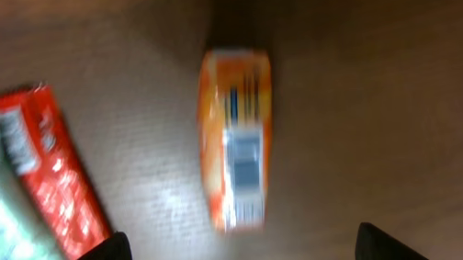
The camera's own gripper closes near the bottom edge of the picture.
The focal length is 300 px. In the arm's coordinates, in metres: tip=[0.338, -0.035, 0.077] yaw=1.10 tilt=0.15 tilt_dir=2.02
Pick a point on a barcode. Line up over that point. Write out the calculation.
Barcode: at (9, 121)
Where the gripper would land: (229, 202)
Gap right in the picture ≈ -0.112 m
Gap up in the picture ≈ 0.026 m
Picture right, in the arm's axes = (cos(yaw), sin(yaw)) = (cos(1.10), sin(1.10)) = (0.454, 0.891)
Picture up, in the arm's axes = (-sin(yaw), cos(yaw)) = (-0.891, 0.454)
Move = gap right × picture right + gap up × picture up = -0.112 × (0.454, 0.891) + 0.026 × (-0.891, 0.454) = (-0.074, -0.088) m
Target = tip + move = (0.338, -0.035) + (-0.074, -0.088) = (0.264, -0.123) m
Length of the move = √((-0.074)² + (-0.088)²) = 0.115 m
Lined up before the move (within 0.02 m)? 0.115 ≥ 0.02, so no
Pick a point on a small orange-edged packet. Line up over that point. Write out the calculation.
Small orange-edged packet: at (235, 73)
Where the gripper would land: (229, 202)
Gap right in the picture ≈ 0.003 m
Gap up in the picture ≈ 0.053 m
Picture right, in the arm's axes = (cos(yaw), sin(yaw)) = (cos(1.10), sin(1.10)) = (0.454, 0.891)
Picture up, in the arm's axes = (-sin(yaw), cos(yaw)) = (-0.891, 0.454)
Move = gap right × picture right + gap up × picture up = 0.003 × (0.454, 0.891) + 0.053 × (-0.891, 0.454) = (-0.046, 0.027) m
Target = tip + move = (0.338, -0.035) + (-0.046, 0.027) = (0.292, -0.008) m
Length of the move = √((-0.046)² + 0.027²) = 0.053 m
Lined up before the move (within 0.02 m)? 0.053 ≥ 0.02, so no
